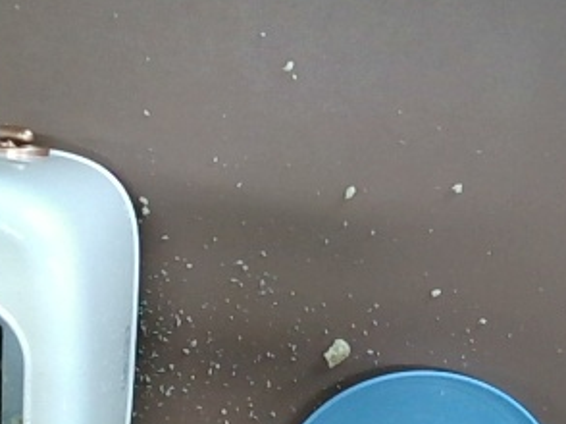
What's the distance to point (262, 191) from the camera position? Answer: Somewhere near 18.6 in.
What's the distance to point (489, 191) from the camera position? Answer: Somewhere near 18.8 in.
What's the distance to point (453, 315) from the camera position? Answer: Somewhere near 19.2 in.
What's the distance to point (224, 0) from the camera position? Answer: Somewhere near 17.9 in.
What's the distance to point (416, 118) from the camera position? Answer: Somewhere near 18.5 in.
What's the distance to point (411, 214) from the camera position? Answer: Somewhere near 18.8 in.
